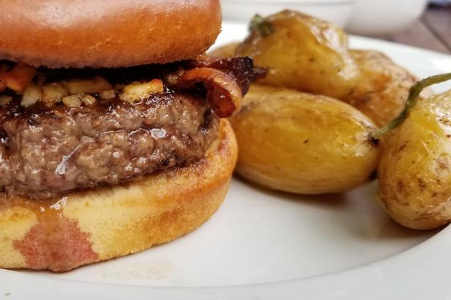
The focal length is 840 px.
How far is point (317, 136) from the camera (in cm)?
27.7
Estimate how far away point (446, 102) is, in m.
0.26
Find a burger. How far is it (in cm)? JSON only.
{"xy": [33, 92], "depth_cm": 24.2}
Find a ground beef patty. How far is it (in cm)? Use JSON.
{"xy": [31, 144], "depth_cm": 23.3}
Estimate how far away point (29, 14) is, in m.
0.22
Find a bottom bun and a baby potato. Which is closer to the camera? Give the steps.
Bottom bun: at (57, 218), depth: about 24.1 cm
Baby potato: at (303, 142), depth: about 27.9 cm
Comparison: 24.1 < 27.9
Closer to the camera: bottom bun
